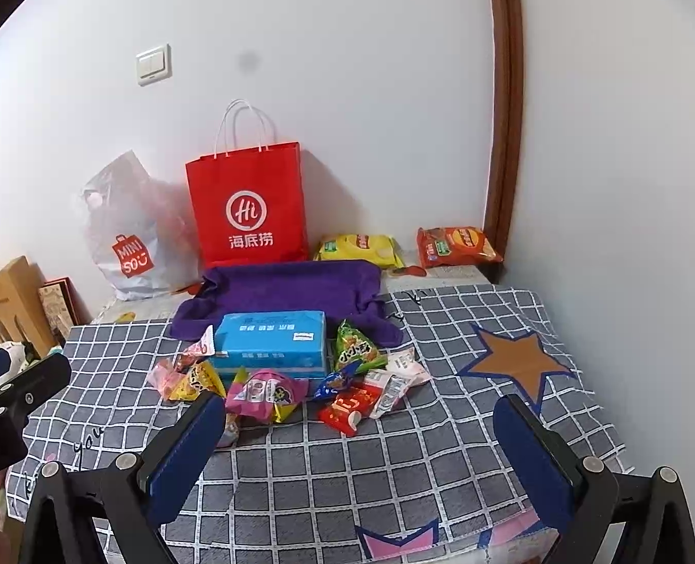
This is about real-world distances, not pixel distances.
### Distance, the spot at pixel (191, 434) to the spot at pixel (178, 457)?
1.0 cm

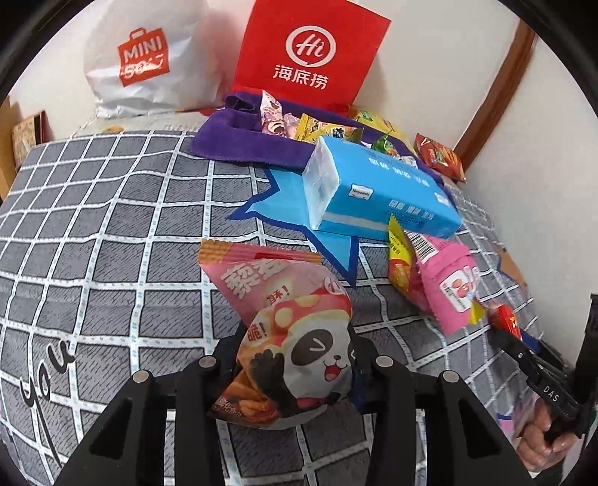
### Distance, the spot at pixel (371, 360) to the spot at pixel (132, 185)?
22.0 cm

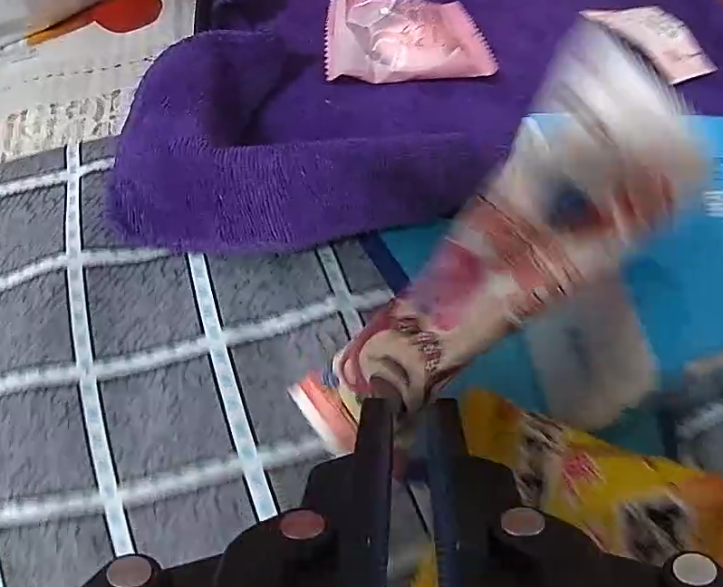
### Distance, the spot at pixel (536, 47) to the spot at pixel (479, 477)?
24.3 cm

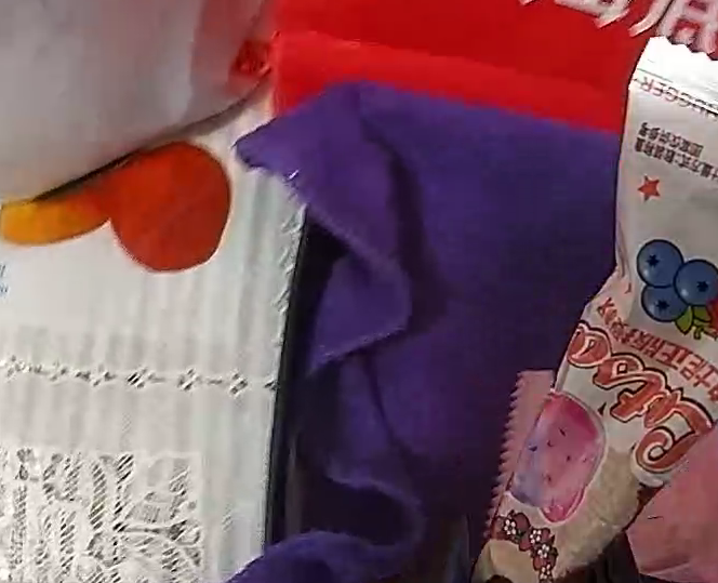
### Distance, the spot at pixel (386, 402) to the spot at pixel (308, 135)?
7.5 cm

